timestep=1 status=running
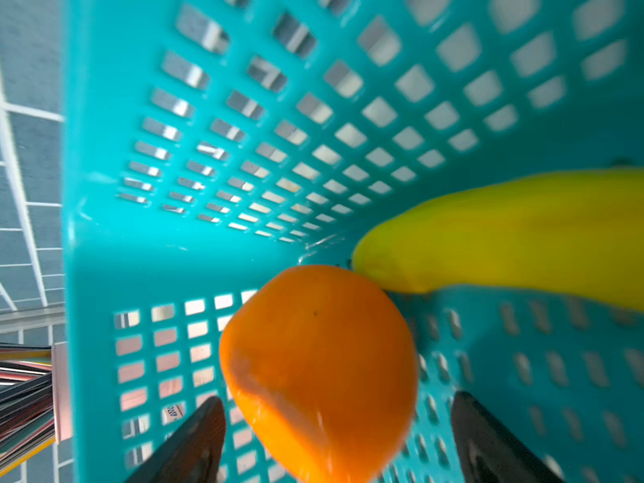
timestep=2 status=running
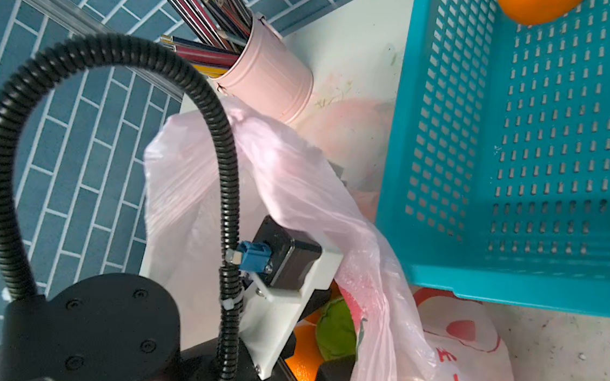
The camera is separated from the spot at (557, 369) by 9.6 in.
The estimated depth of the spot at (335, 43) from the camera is 21.7 in.
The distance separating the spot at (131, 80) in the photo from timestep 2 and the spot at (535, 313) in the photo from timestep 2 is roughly 33.3 in.
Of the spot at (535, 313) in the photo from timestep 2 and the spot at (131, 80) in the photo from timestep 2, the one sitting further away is the spot at (131, 80) in the photo from timestep 2.
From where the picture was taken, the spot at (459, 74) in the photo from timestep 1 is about 2.6 in away.
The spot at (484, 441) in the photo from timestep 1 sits 2.7 in from the camera.
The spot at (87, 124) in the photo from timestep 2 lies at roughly 29.7 in from the camera.
